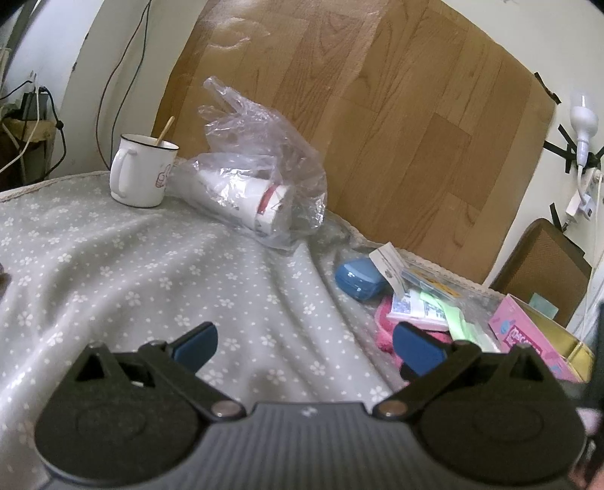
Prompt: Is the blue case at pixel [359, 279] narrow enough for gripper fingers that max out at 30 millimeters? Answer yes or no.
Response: No

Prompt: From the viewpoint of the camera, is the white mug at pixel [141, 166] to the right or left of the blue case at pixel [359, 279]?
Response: Left

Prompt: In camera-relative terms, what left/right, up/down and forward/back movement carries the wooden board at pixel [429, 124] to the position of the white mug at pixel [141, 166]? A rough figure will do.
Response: Left 410 millimeters, then down 116 millimeters, then back 127 millimeters

